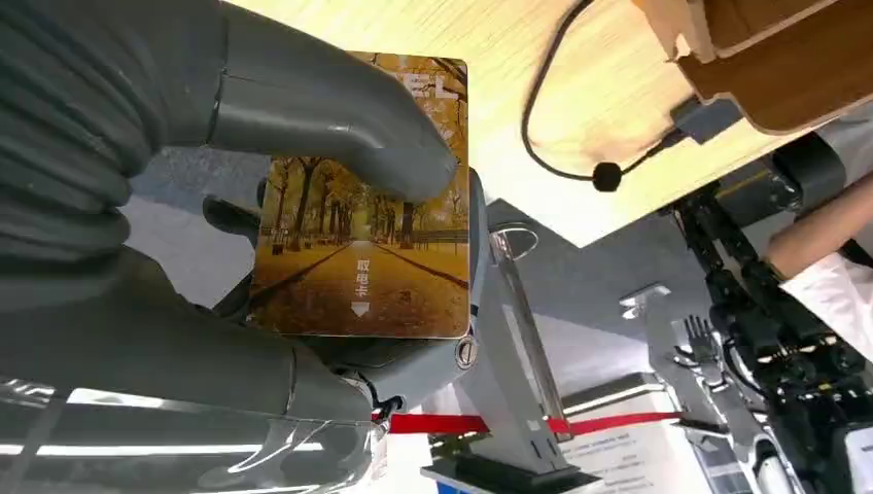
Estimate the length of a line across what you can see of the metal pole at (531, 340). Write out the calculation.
Physical span ≈ 81.3 cm
Endpoints: (496, 232), (557, 418)
Apparent span = √((557 - 496)² + (418 - 232)²) = 196 px
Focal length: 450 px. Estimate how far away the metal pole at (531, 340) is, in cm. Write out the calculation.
Distance = focal length × physical span / apparent span = 450 × 81.3 / 196 = 186.7 cm
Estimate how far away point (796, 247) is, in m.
0.766
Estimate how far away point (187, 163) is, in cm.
135.7
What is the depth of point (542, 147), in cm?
35.0
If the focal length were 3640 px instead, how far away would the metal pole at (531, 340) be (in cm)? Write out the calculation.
Distance = focal length × physical span / apparent span = 3640 × 81.3 / 196 = 1509.9 cm
